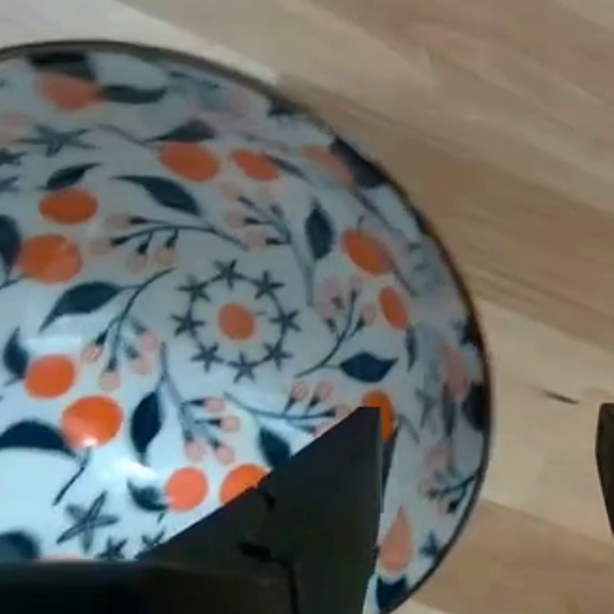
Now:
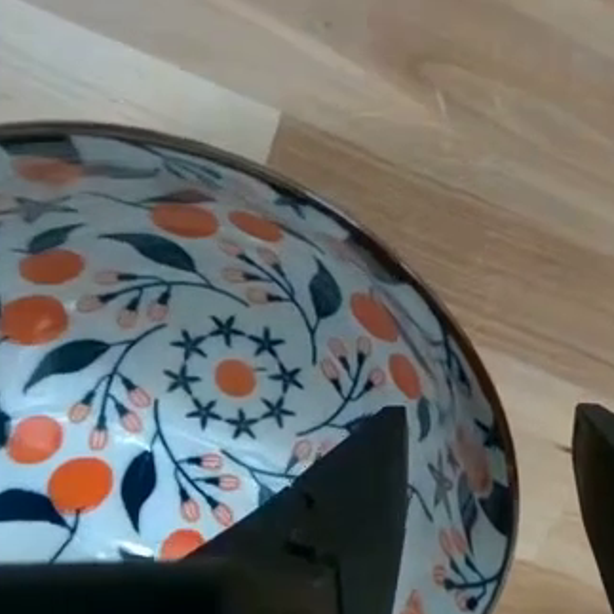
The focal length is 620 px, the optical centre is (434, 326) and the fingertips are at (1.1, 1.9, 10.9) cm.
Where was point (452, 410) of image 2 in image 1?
[435, 340]
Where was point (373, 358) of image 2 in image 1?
[365, 295]
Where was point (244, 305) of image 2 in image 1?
[244, 249]
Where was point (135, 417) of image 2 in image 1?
[144, 360]
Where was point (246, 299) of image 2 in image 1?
[246, 243]
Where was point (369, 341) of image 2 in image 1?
[361, 278]
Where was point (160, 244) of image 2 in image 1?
[167, 188]
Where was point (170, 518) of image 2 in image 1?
[174, 456]
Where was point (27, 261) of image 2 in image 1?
[46, 198]
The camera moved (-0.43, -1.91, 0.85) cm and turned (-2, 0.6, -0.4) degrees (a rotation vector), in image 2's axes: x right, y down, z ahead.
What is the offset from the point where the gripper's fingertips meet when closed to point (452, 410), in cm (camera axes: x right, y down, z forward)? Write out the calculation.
Same point in image 1: (435, 340)
Lens distortion: small
Corrected for the turn = (435, 340) rotated by (2, -0.6, 0.4) degrees = (428, 318)
Parallax in y = 318 - 410 = -92 px
Pixels from centre = 318 - 326 = -8 px
Depth = (focal length * move down - pixels from centre * move ahead) / parallax = (620 * (-1.91) - (-8) * 0.85) / (-92) = (-1184.2 - (-6.8)) / (-92) = -1177.4 / (-92) = 12.8 cm
Right of the camera = (x - centre x) * depth / focal length = (452 - 434) * 12.8 / 620 = 0.4 cm
Down from the camera = (y - centre y) * depth / focal length = (410 - 326) * 12.8 / 620 = 1.7 cm
From the fingertips = (right, down, depth) - fingertips = (0.4, 1.7, 12.8) - (1.1, 1.9, 10.9) = (-0.7, -0.2, 1.9) cm
Between the fingers? no
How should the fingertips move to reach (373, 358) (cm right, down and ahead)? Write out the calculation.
Same point in image 1: (365, 295)
Lens distortion: small
Corrected for the turn = (365, 295) rotated by (2, -0.6, 0.4) degrees = (359, 273)
Parallax in y = 273 - 358 = -85 px
Pixels from centre = 273 - 326 = -53 px
Depth = (focal length * move down - pixels from centre * move ahead) / parallax = (620 * (-1.91) - (-53) * 0.85) / (-85) = (-1184.2 - (-45.05)) / (-85) = -1139.15 / (-85) = 13.4 cm
Right of the camera = (x - centre x) * depth / focal length = (373 - 434) * 13.4 / 620 = -1.3 cm
Down from the camera = (y - centre y) * depth / focal length = (358 - 326) * 13.4 / 620 = 0.7 cm
From the fingertips = (right, down, depth) - fingertips = (-1.3, 0.7, 13.4) - (1.1, 1.9, 10.9) = (-2.4, -1.2, 2.5) cm
Between the fingers? no
